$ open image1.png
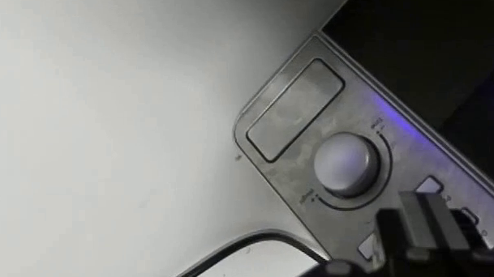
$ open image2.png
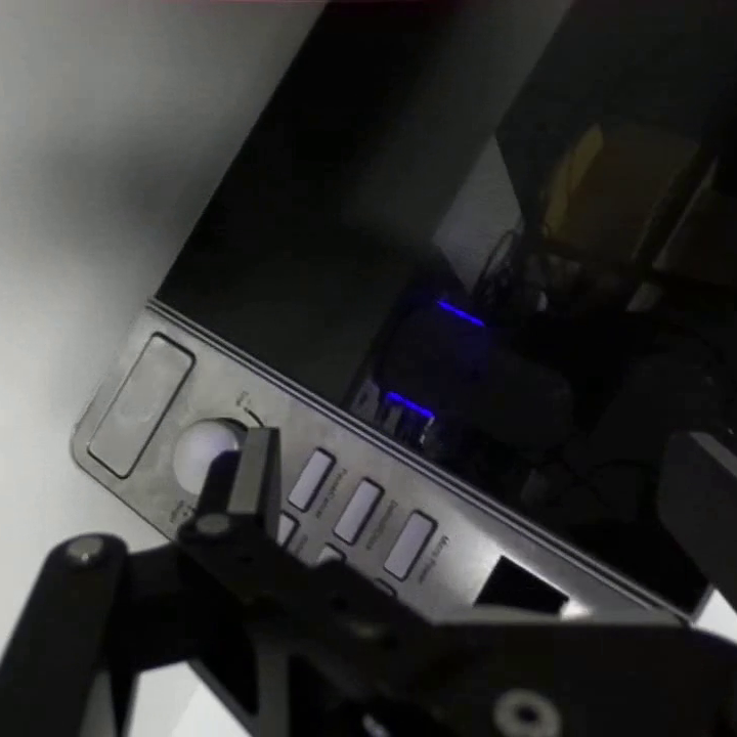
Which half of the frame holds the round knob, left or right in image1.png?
right
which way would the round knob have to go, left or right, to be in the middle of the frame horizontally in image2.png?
right
